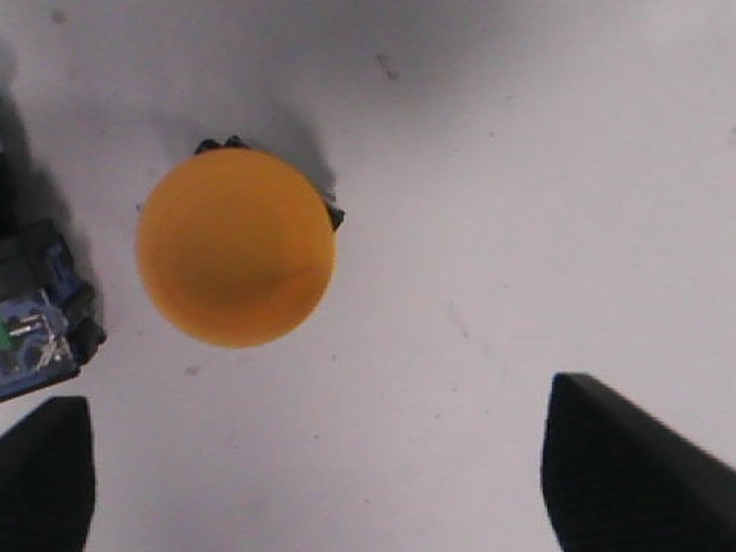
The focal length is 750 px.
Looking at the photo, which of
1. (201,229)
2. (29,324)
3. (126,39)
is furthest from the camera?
(126,39)

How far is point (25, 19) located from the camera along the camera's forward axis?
0.21 metres

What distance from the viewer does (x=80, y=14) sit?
21.1cm

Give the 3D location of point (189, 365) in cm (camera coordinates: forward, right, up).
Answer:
(23.1, -5.5, -2.7)

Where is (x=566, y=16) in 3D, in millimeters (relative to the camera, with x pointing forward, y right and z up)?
(217, 57, 75)

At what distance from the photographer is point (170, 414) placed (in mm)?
233

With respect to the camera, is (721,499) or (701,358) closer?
(721,499)

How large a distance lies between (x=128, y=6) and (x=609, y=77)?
14.1 cm

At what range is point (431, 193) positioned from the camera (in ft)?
0.74

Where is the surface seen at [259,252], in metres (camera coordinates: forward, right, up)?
(0.146, -0.021, 0.005)

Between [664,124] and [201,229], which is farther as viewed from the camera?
[664,124]

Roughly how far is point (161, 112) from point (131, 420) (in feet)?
0.31

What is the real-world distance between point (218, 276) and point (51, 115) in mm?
106

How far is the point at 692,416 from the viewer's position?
0.24 meters

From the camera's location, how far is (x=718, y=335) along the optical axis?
23.6 cm

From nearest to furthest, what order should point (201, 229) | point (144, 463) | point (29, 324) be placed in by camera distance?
1. point (201, 229)
2. point (29, 324)
3. point (144, 463)

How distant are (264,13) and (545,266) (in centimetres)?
11.2

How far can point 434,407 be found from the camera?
237 millimetres

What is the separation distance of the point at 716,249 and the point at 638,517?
165 mm

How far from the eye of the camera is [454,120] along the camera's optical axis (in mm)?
221

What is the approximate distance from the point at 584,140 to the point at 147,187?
0.428 ft

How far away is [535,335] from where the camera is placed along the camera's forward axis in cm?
23.4

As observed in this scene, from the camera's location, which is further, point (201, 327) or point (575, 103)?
point (575, 103)
